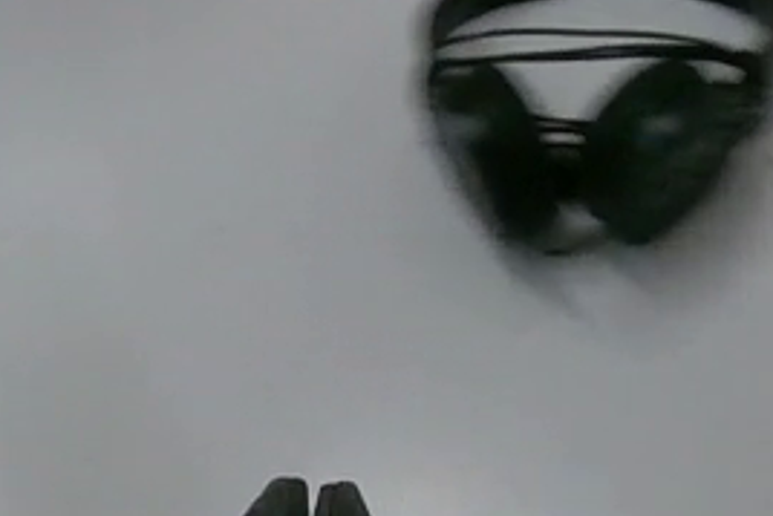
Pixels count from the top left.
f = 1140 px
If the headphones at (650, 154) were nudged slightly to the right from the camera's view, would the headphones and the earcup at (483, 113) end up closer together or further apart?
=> further apart
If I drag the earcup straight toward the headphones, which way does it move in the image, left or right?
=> right
